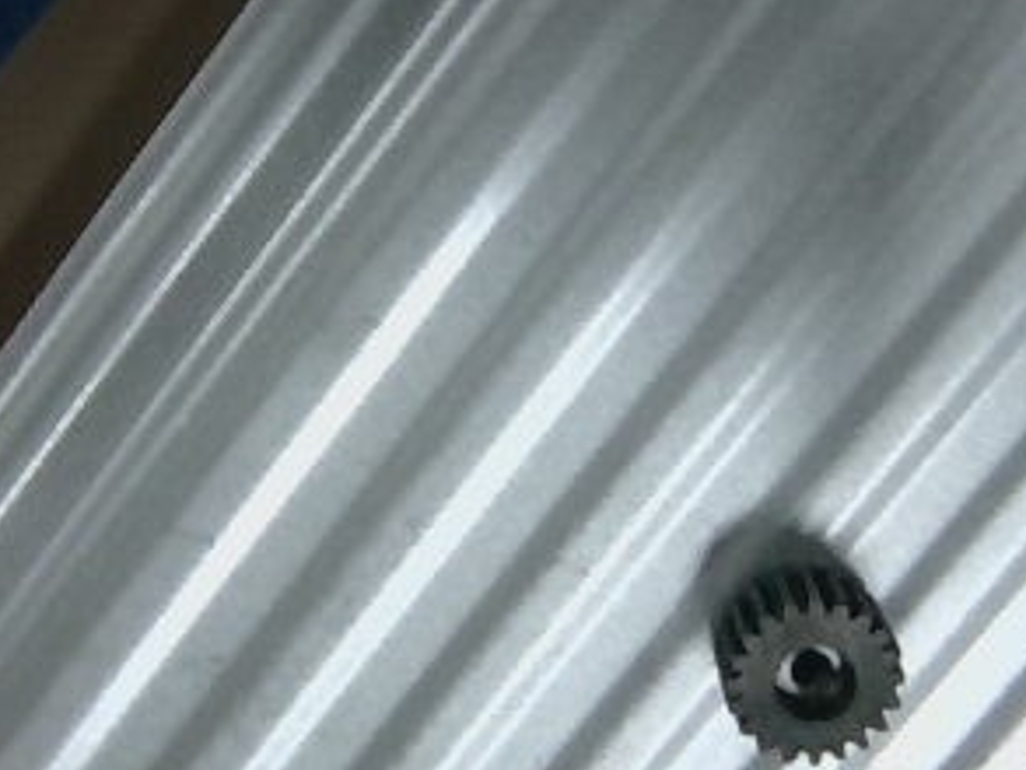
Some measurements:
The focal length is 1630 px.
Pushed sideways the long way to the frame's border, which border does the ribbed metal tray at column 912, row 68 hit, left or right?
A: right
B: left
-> B
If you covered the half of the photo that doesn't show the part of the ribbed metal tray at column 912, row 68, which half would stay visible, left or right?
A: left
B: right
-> B
